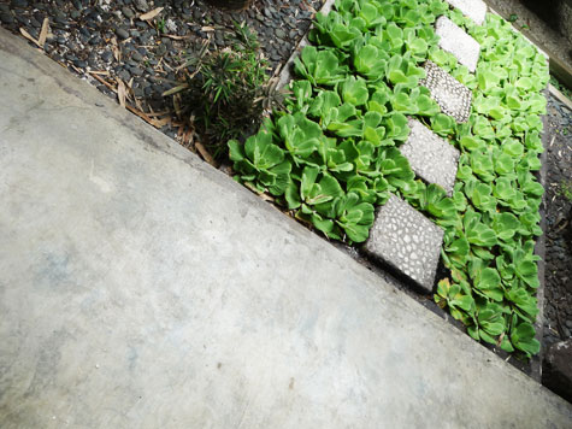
camera to the green leafy plant at <228, 88> distance pls
I need it in metres. Answer: 2.0
distance from camera to the point at <505, 127>, in metres? Answer: 2.8
Checking: how far is the point at <237, 223> from my camera right now, in metres? Answer: 1.7
Quick one: depth of the stepping stone at <406, 242>, in metres? Answer: 2.1
i need the depth for the point at <3, 289>
I need it in metres. Answer: 1.4
How far does the camera sit from the point at <372, 19>, in metres? Answer: 2.6
Measure how far the stepping stone at <406, 242> and the green leafy plant at <228, 88> are from each other. I need it in metres. Answer: 0.9
Tell me how far it is between the point at <505, 127> and the point at <372, 19>. I need it in metres. Answer: 0.9
